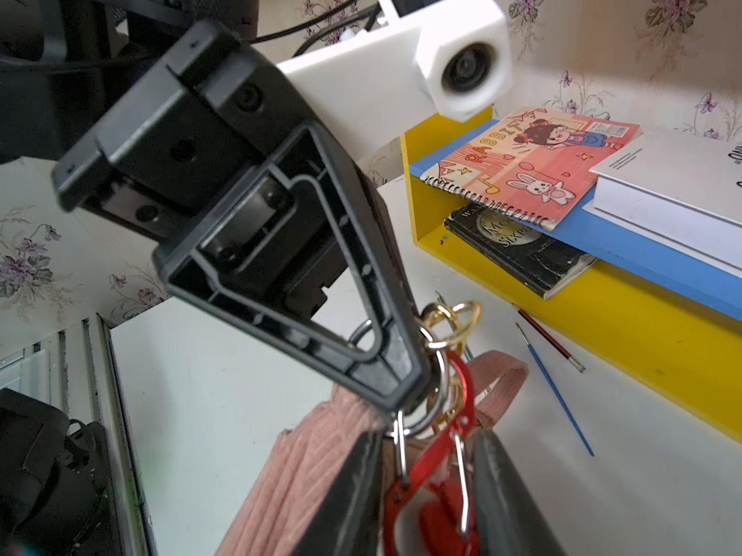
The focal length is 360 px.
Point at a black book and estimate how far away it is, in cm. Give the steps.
Location: (539, 259)
Edge pixels: (445, 220), (572, 279)
Size in pixels = sqrt((572 - 445)^2 + (279 - 220)^2) = 140 px
Physical size ≈ 21.8 cm
Depth = focal length * physical size / size in pixels = 360 * 21.8 / 140 = 56.1 cm
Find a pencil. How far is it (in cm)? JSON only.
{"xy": [521, 312], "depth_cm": 47.9}
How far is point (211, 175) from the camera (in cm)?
10.8
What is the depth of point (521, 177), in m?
0.451
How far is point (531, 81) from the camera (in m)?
0.662
